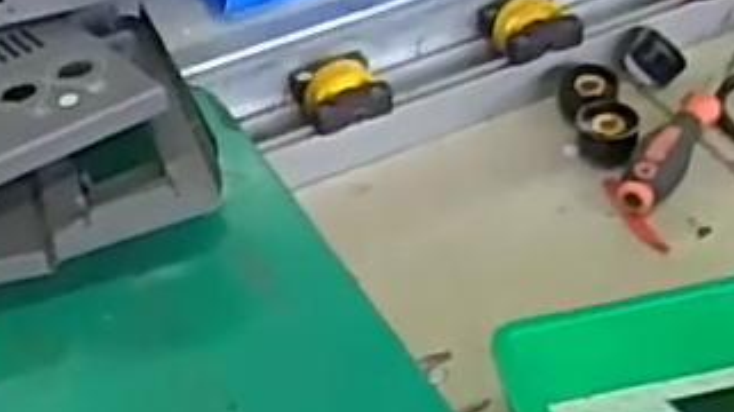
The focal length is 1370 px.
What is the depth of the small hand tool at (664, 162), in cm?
86.0
